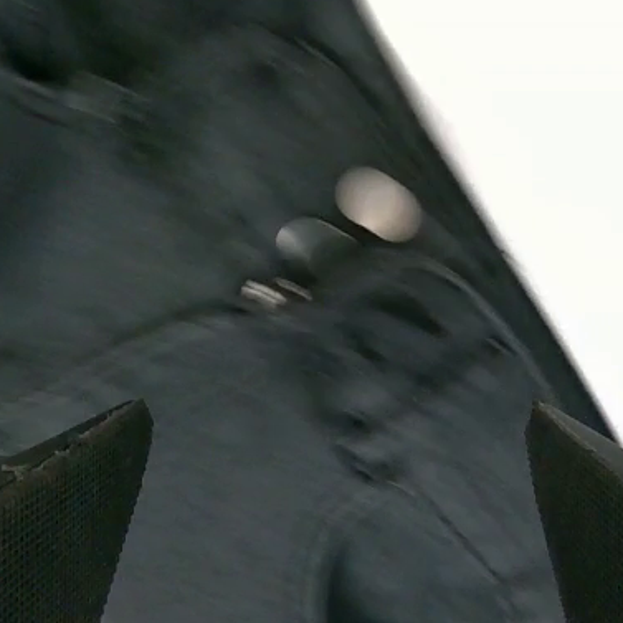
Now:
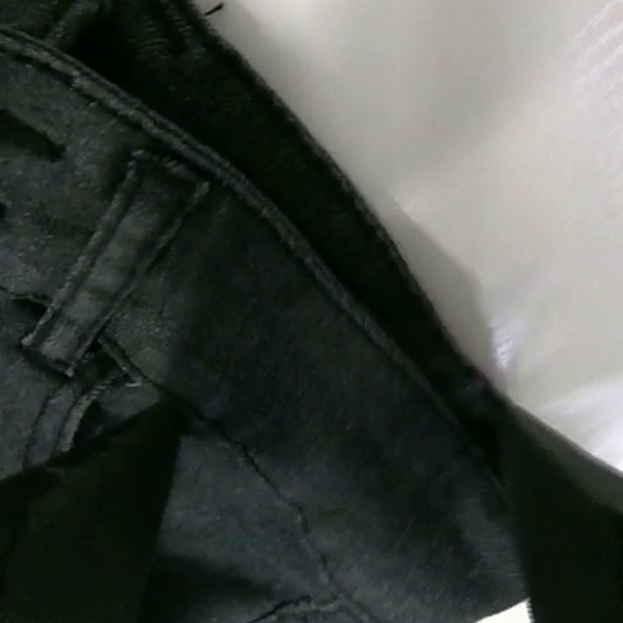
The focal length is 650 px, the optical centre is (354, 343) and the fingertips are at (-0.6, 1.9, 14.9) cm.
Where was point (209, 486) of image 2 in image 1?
[412, 560]
